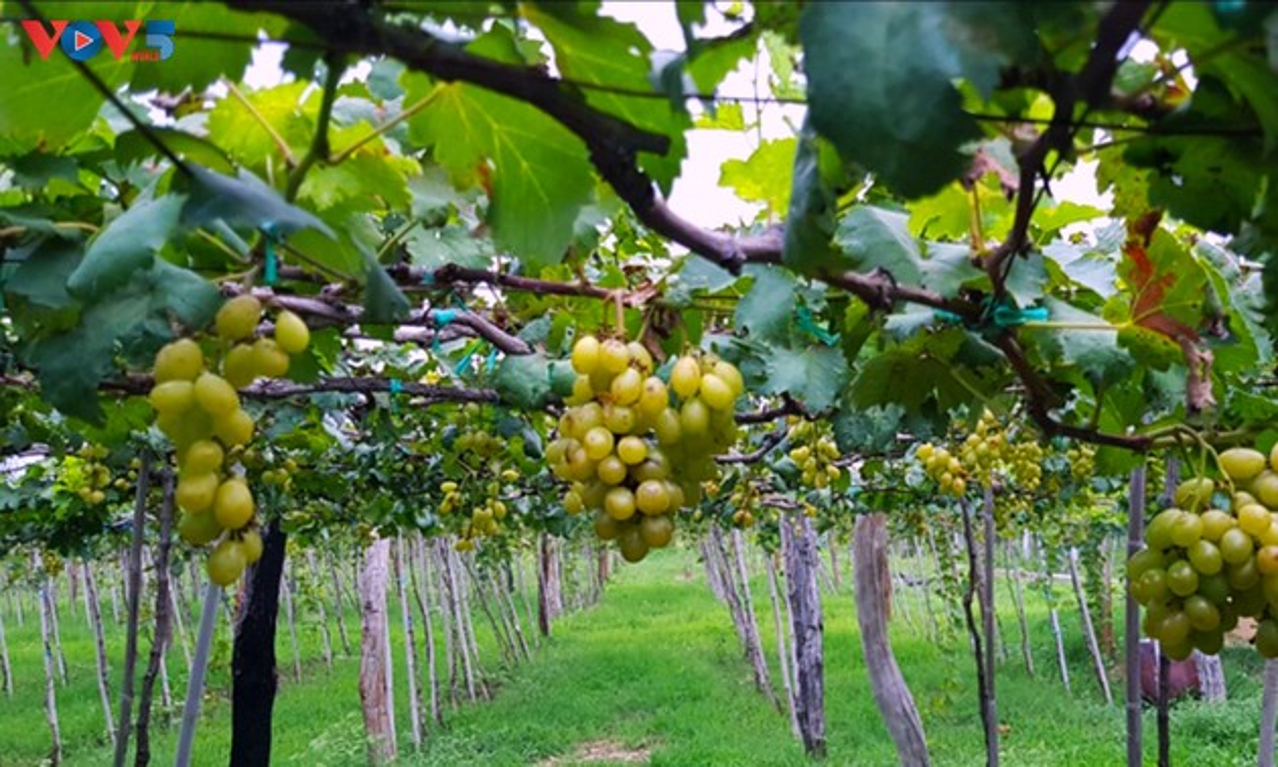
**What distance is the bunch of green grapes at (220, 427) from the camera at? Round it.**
103 cm.

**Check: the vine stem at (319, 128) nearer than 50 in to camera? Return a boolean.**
True

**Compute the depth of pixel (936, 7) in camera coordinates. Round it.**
81 cm.

